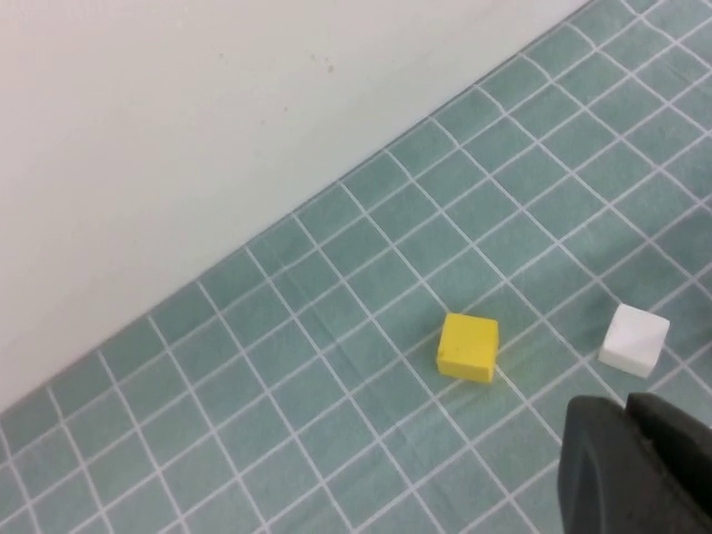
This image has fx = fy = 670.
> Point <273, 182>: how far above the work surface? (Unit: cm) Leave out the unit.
4.5
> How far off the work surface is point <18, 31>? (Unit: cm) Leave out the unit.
26.1
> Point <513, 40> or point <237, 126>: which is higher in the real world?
point <237, 126>
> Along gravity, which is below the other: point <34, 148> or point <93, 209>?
point <93, 209>
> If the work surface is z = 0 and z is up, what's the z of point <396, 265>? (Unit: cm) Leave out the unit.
0.0
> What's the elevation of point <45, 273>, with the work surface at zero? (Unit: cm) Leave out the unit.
10.3
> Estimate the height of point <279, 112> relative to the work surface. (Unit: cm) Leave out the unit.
10.5
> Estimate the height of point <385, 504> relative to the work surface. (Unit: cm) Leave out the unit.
0.0
